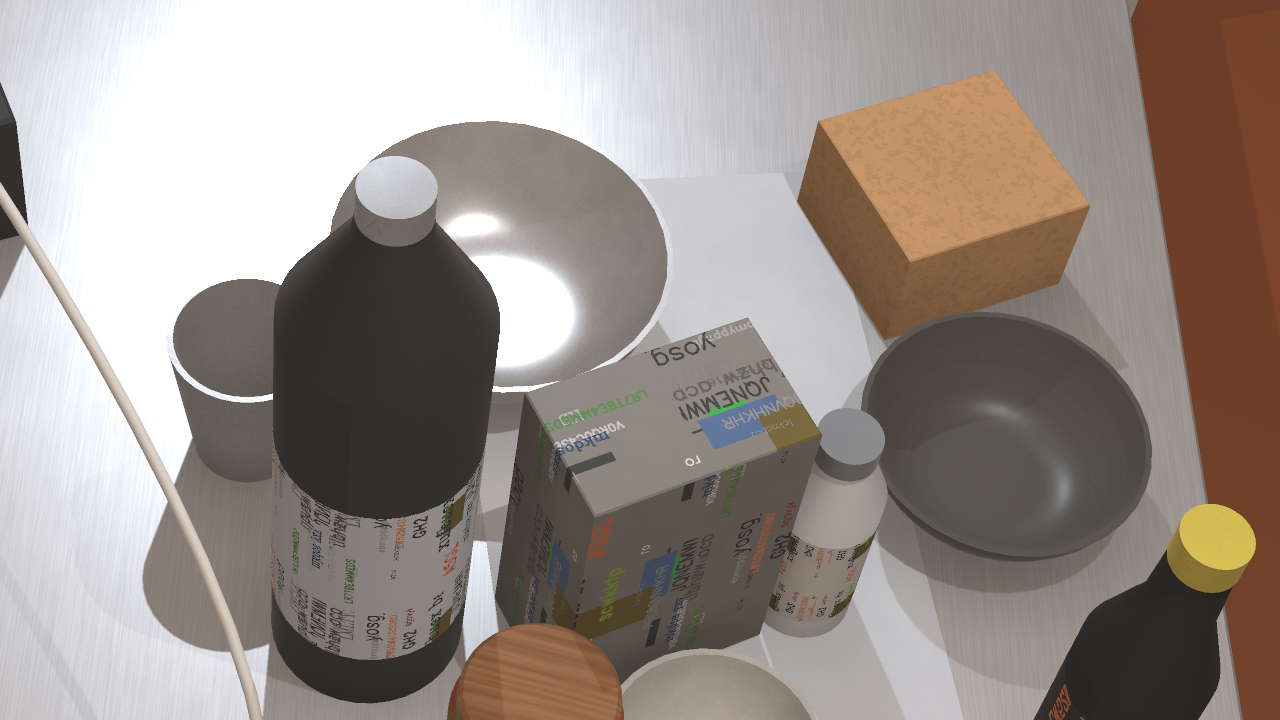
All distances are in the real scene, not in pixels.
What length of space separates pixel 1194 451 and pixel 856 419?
0.260 metres

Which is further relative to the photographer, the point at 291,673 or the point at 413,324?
the point at 291,673

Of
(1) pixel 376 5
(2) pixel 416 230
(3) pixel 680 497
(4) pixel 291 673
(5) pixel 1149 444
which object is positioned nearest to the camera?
(2) pixel 416 230

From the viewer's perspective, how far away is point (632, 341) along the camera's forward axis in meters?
1.236

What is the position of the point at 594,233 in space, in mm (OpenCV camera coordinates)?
(-23, -65, 1299)

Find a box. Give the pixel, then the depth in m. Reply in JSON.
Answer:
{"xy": [657, 498], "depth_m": 1.034}

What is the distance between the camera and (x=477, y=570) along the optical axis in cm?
119.6

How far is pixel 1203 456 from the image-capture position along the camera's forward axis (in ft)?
7.174

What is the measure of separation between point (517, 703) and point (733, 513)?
0.130 meters

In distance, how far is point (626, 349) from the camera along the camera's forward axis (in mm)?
1216

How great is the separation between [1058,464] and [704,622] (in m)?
0.223

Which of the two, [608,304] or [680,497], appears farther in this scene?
[608,304]

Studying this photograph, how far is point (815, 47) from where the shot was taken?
56.06 inches

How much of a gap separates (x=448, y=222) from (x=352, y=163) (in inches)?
2.72

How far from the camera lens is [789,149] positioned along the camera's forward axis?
54.19 inches

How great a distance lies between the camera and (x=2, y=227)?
1.267 m

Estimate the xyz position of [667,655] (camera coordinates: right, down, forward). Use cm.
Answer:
(1.2, 13.2, 113.7)

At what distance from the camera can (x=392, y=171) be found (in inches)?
36.56
